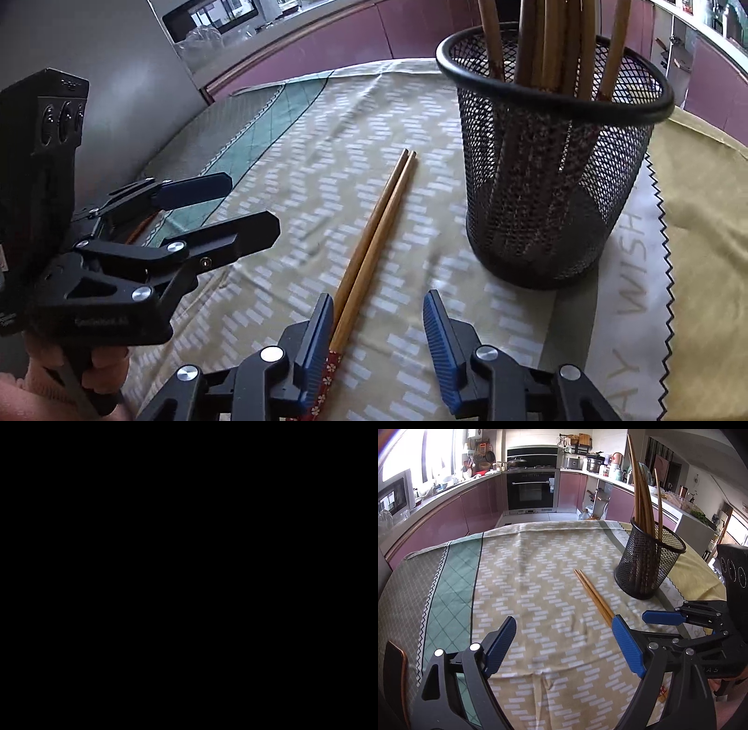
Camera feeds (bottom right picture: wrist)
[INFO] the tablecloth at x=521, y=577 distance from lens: 8 in
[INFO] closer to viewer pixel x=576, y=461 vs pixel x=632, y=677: pixel x=632, y=677
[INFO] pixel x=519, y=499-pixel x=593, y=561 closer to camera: pixel x=593, y=561
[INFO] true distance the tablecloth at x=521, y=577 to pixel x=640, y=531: 7 in
